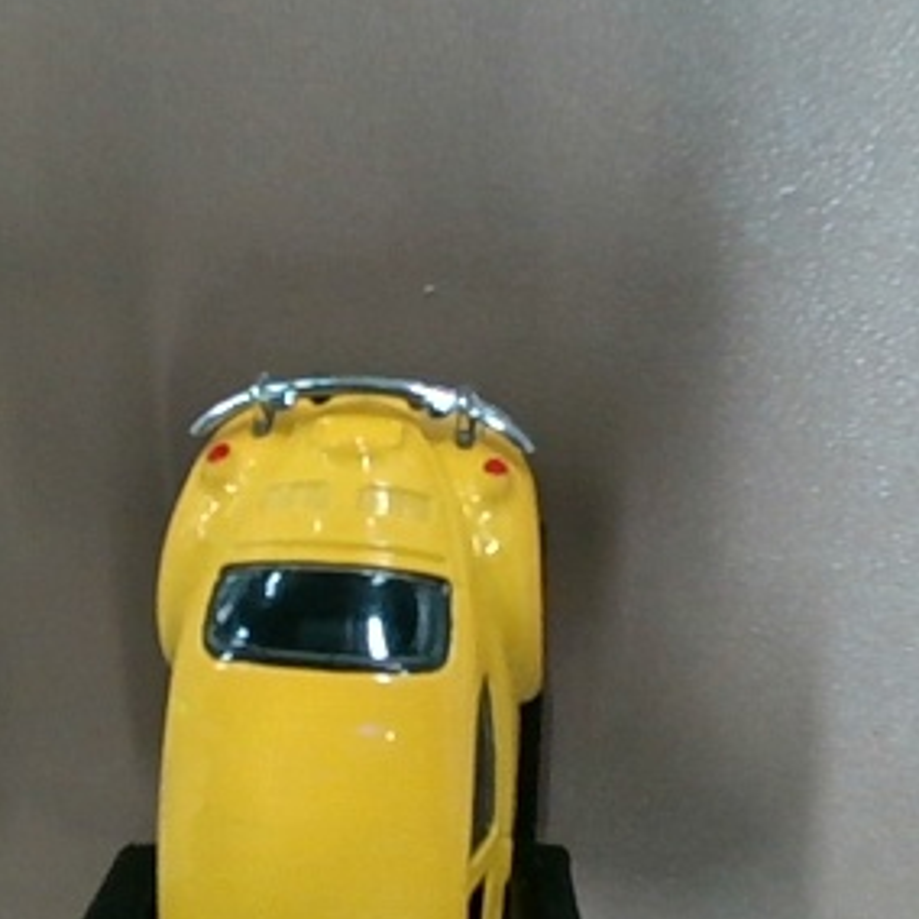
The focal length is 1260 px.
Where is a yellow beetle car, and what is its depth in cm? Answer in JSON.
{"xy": [347, 587], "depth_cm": 13.3}
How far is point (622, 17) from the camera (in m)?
0.147
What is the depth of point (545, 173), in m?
0.151
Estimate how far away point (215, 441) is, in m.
0.146
